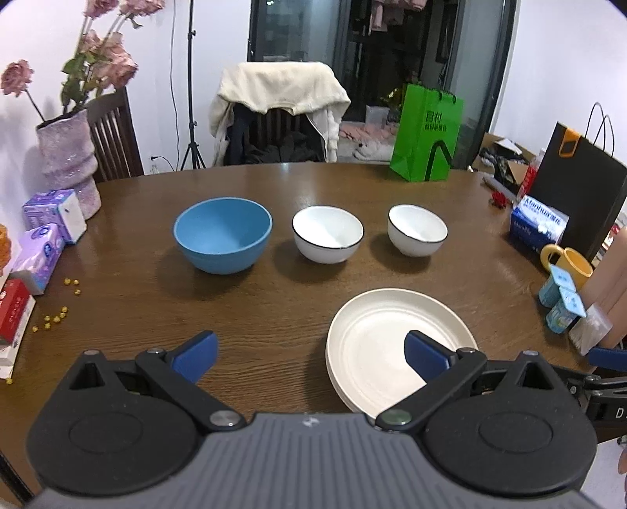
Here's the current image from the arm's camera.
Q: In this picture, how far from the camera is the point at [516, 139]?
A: 237.2 centimetres
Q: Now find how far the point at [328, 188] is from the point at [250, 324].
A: 43.3 centimetres
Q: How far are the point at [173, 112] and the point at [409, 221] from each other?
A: 168.5 centimetres
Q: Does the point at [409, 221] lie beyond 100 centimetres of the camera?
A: no
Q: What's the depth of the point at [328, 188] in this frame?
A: 70.4 centimetres
